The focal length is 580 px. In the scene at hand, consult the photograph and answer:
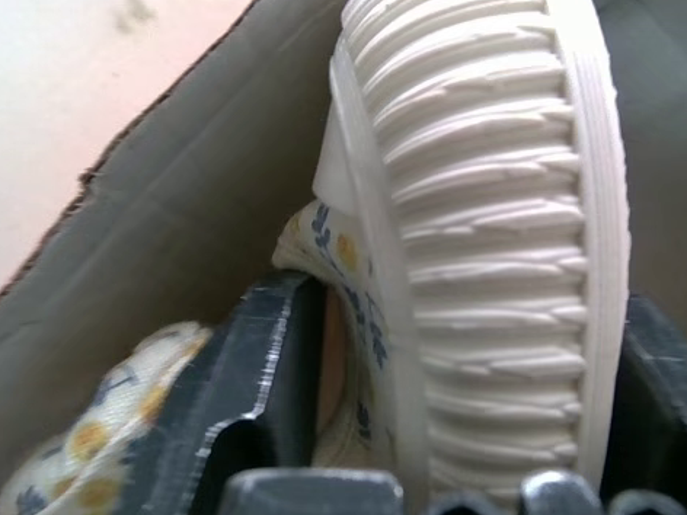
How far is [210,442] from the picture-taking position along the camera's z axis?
0.060 meters

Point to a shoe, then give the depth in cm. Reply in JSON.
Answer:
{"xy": [486, 216], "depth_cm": 5.7}

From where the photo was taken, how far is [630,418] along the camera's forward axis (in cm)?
6.1

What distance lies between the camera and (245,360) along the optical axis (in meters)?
0.068

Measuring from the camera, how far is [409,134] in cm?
6.0

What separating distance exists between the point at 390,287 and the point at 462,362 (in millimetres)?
11

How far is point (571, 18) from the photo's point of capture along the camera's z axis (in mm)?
58

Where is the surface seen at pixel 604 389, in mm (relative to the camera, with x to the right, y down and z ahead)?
(28, 14, 59)

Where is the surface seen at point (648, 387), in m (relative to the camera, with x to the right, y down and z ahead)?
(0.032, 0.014, 0.059)

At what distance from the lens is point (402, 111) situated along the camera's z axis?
60 mm

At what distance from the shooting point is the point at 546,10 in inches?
2.34

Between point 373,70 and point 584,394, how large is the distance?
0.042 m

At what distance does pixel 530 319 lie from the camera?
0.057 meters
